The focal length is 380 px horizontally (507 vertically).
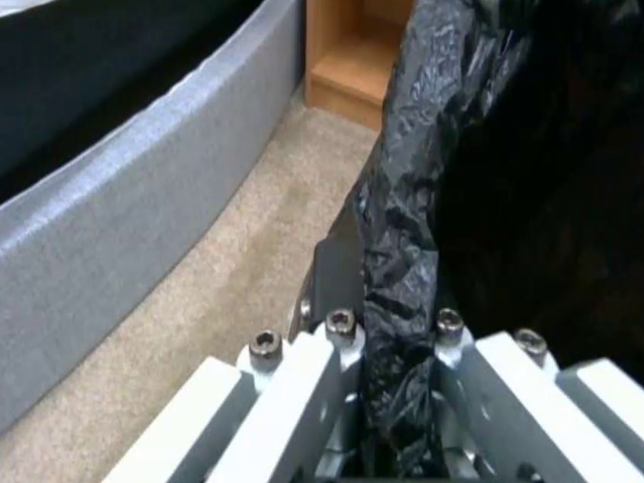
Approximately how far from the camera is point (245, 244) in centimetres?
62.9

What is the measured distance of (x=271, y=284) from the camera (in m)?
0.59

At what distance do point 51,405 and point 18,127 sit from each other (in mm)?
255

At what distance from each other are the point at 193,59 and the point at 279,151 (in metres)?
0.23

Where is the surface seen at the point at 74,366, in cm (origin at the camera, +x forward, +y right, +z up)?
(49.5, -32.2, -12.2)

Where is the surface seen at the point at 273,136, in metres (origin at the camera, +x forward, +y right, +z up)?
(0.788, -0.101, 0.166)

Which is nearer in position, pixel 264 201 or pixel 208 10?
pixel 208 10

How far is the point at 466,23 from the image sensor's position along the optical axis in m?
0.12

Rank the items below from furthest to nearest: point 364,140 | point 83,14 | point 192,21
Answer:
point 364,140, point 192,21, point 83,14

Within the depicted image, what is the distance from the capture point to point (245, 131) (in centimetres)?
66.4

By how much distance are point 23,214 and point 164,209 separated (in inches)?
6.44

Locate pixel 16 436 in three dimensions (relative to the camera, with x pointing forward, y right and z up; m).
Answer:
(0.452, -0.360, -0.173)

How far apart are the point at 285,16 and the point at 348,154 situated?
0.771ft

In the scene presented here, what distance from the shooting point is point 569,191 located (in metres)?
0.20

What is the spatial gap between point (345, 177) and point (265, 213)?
17.0 centimetres

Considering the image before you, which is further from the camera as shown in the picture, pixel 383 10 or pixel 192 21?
pixel 383 10

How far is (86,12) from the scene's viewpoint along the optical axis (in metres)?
0.41

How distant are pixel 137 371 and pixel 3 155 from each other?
0.789ft

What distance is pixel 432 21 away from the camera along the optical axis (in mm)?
119

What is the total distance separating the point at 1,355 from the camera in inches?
16.24

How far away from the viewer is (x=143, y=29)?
47.5 centimetres

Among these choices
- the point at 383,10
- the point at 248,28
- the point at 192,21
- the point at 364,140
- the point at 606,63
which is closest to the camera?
the point at 606,63

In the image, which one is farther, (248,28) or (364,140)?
(364,140)
